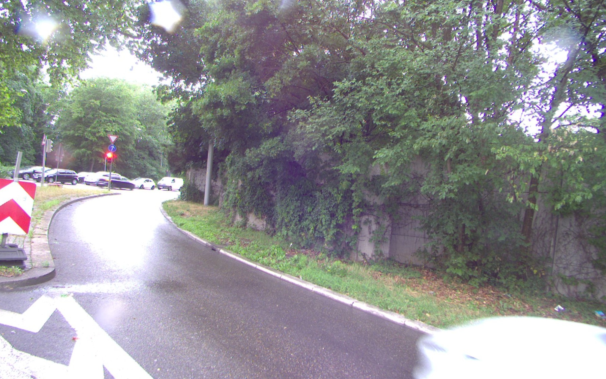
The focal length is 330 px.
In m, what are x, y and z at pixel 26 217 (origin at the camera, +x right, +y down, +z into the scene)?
(-4.05, 0.39, 4.81)

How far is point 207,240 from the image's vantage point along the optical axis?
35.9 feet

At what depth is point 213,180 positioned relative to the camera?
81.3 feet

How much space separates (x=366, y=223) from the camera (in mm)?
9384

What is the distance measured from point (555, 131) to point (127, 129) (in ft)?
200

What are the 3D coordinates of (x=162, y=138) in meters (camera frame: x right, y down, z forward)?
(-27.05, -9.46, 64.21)

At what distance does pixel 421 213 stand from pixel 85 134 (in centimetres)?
5633

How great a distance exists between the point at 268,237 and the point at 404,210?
4539mm

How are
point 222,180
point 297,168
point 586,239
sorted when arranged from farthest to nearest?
point 222,180 → point 297,168 → point 586,239

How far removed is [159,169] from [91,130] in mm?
16302

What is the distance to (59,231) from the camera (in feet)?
28.2

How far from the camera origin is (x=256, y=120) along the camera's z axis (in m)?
9.42

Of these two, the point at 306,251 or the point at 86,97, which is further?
the point at 86,97

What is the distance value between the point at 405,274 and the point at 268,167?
4.44 m

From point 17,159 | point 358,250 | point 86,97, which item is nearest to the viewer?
point 358,250

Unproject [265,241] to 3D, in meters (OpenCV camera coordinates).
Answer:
(-1.19, 1.60, 10.57)

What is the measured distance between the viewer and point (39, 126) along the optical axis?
55581 millimetres

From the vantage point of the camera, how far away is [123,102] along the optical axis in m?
59.5

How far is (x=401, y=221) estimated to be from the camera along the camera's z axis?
10.1 m

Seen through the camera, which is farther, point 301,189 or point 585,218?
point 301,189

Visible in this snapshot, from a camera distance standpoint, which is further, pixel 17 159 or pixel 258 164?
pixel 17 159

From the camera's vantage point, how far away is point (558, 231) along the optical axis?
7.40 meters

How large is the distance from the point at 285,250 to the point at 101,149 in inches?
2136
